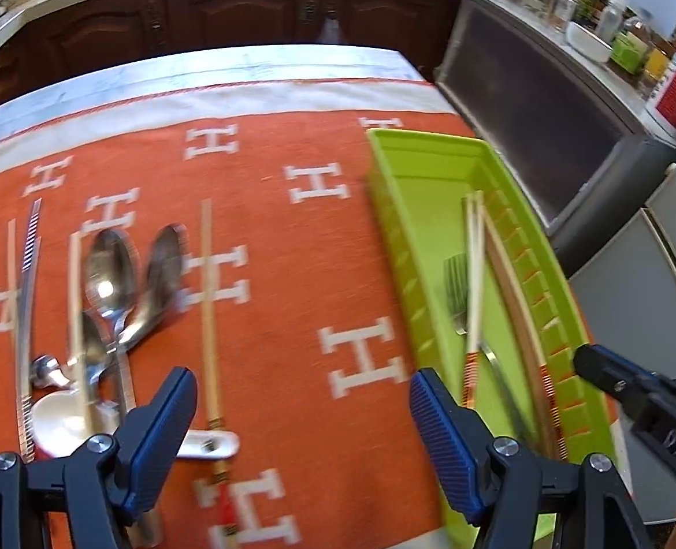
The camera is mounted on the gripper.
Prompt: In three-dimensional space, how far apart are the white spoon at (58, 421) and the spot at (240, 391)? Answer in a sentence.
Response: I'd say 0.113 metres.

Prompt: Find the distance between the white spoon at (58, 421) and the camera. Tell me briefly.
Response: Approximately 0.141 metres.

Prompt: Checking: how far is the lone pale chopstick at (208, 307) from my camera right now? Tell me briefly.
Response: 0.214 metres or so.

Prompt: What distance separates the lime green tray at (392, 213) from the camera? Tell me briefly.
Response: 0.240 metres or so.

